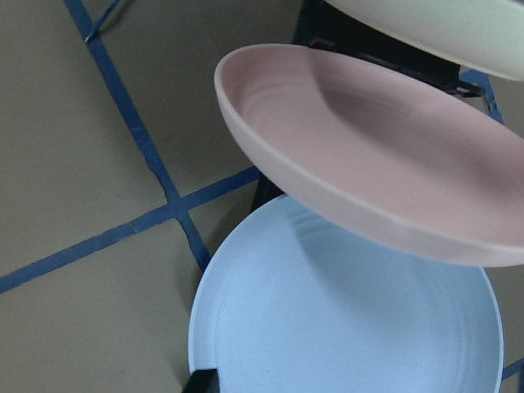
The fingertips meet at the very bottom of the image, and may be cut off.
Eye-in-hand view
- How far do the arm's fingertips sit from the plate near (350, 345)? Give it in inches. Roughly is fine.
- 7 inches.
